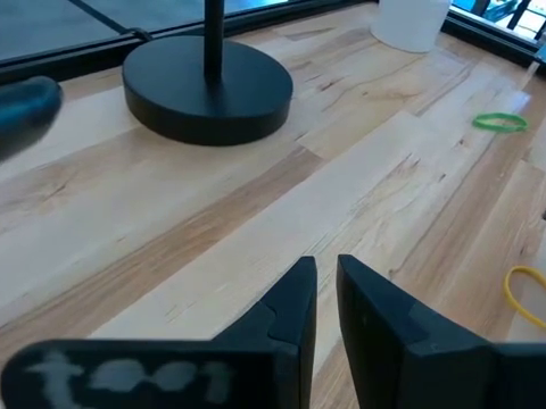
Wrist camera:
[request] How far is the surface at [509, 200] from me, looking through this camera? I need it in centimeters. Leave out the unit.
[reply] 32.2
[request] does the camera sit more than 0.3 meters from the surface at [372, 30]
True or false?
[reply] True
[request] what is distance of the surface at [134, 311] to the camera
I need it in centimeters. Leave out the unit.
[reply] 20.5
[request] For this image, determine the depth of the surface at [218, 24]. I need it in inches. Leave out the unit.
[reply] 12.2
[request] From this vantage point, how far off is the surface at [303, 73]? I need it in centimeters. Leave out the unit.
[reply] 43.1
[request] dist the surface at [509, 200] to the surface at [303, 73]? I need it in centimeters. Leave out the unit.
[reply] 25.9
